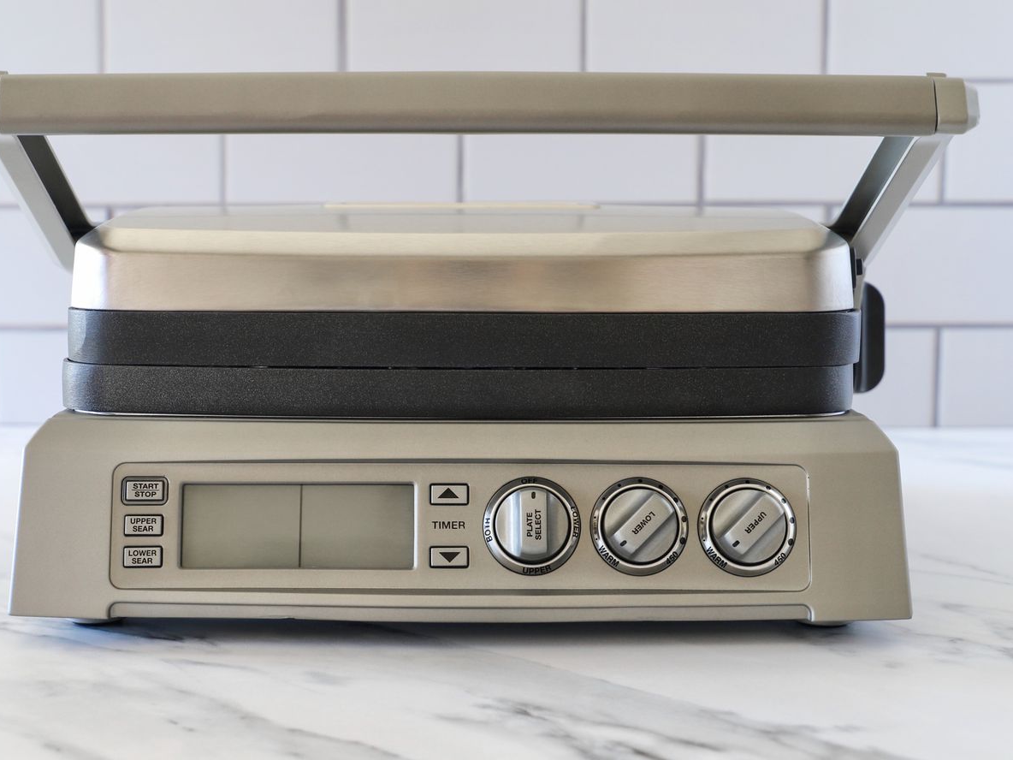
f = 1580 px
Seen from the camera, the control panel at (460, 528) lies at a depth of 19.3 inches.
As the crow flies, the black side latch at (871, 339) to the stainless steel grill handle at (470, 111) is 9.7 inches.
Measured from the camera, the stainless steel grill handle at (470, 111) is 19.2 inches away.
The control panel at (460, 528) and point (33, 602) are 5.3 inches apart.
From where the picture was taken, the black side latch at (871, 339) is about 25.7 inches away.
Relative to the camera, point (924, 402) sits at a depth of 36.4 inches.
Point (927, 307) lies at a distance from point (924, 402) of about 2.2 inches.
